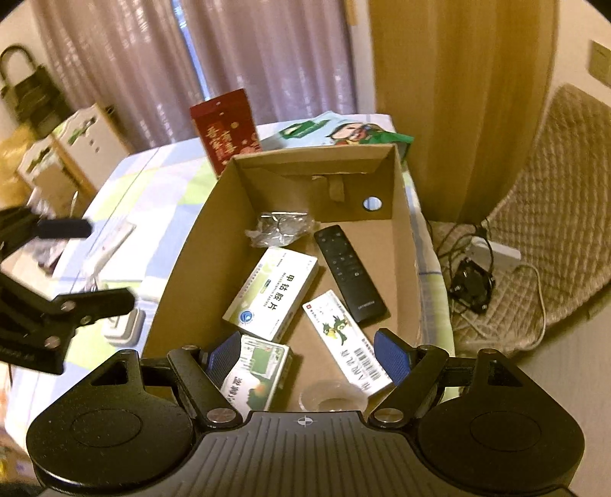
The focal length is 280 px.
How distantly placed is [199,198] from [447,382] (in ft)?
1.744

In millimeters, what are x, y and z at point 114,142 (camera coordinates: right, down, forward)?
(-974, -627, 1123)

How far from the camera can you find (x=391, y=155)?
12.36 inches

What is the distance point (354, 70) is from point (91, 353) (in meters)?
1.483

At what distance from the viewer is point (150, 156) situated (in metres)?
0.690

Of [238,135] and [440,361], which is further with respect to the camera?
[238,135]

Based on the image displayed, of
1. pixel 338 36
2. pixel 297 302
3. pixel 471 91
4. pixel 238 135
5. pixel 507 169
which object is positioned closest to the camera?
pixel 297 302

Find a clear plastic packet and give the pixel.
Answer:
(281, 229)

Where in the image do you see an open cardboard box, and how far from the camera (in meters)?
(183, 275), 0.259 meters

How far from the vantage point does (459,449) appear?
40 millimetres

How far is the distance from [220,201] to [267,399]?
0.227m

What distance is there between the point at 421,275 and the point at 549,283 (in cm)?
44.9

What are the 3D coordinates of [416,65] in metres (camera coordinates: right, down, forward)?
(0.256, -0.457, 0.502)

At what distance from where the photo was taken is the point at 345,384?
25.9 cm

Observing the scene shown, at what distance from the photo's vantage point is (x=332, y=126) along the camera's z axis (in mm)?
483

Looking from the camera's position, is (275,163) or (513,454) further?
(275,163)

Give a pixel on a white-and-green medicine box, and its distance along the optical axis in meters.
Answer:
(273,293), 0.333 meters

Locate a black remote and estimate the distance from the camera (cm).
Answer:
[349, 273], 34.3 cm

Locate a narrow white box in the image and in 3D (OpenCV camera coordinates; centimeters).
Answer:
(344, 340), at (4.0, 7.7, 28.3)

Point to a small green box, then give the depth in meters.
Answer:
[256,375], 0.271 meters

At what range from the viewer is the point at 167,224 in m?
0.492

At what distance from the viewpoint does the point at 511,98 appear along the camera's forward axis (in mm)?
502

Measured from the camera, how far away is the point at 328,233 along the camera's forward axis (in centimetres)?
39.1
